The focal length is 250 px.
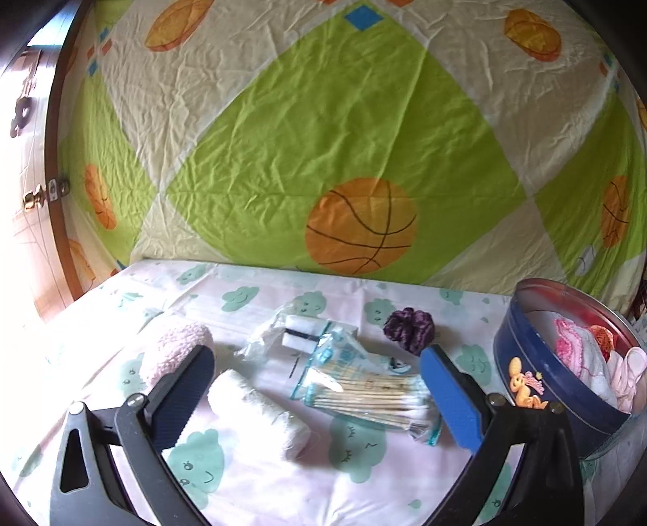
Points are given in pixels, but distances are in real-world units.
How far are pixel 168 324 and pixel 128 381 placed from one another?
3.85 inches

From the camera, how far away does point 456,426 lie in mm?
67

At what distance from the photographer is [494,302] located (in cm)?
31.5

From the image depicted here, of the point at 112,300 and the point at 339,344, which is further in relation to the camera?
the point at 112,300

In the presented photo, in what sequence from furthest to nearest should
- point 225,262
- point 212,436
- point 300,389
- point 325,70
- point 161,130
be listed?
1. point 225,262
2. point 161,130
3. point 325,70
4. point 300,389
5. point 212,436

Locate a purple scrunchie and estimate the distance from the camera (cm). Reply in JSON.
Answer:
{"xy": [408, 329], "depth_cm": 23.5}

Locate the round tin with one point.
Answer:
(566, 384)

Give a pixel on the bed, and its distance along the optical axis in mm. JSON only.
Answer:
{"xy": [250, 477], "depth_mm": 121}

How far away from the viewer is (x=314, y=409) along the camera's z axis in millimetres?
178

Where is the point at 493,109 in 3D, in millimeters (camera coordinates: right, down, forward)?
(224, -211, 196)

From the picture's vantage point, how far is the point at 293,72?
0.224 meters

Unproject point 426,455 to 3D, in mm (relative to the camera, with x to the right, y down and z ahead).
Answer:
(82, 132, 134)

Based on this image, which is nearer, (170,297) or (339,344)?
(339,344)

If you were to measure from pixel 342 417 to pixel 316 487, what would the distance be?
64 mm

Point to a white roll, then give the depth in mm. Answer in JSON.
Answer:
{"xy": [259, 408], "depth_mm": 148}

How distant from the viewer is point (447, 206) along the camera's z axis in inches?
10.99

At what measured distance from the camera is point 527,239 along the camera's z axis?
0.288 metres

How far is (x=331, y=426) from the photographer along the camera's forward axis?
16.4 centimetres

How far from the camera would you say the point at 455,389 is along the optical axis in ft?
0.248

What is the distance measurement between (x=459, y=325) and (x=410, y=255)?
122 mm

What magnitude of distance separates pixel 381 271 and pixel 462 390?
0.300 m
